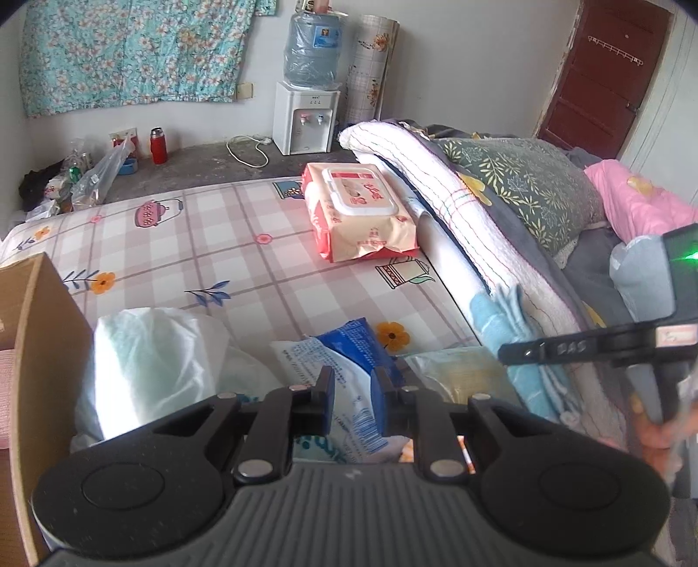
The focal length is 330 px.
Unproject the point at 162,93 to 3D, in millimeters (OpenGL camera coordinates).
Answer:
(-958, 1040, -1191)

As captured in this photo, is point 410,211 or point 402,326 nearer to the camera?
point 402,326

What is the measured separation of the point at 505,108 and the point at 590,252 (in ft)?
7.464

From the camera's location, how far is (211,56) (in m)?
1.171

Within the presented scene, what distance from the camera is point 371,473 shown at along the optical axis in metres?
0.060

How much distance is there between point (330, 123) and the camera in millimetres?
1519

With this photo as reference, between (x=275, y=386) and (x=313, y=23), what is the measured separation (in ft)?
5.148

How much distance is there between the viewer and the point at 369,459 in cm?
21.1

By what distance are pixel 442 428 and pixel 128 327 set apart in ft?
0.608

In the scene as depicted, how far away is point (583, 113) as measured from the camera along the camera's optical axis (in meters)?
1.824

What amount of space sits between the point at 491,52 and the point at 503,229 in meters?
2.215

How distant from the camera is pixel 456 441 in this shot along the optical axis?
0.232ft

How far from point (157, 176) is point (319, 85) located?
2.968 ft

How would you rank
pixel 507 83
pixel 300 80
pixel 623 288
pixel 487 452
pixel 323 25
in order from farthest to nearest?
pixel 507 83, pixel 300 80, pixel 323 25, pixel 623 288, pixel 487 452

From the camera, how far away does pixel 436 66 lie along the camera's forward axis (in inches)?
64.58

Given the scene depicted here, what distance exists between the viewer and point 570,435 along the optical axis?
2.51 inches

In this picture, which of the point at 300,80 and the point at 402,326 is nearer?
the point at 402,326

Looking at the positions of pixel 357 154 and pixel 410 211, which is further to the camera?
pixel 357 154

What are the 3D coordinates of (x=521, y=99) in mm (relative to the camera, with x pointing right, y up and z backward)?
(1374, 1629, -2019)

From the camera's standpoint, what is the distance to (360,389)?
0.788 feet

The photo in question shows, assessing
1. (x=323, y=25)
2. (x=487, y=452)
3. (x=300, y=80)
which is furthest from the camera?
(x=300, y=80)

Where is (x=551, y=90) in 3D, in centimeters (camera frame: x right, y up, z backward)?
(171.8, 180.5, -198.5)

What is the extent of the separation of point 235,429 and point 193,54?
177.7 cm
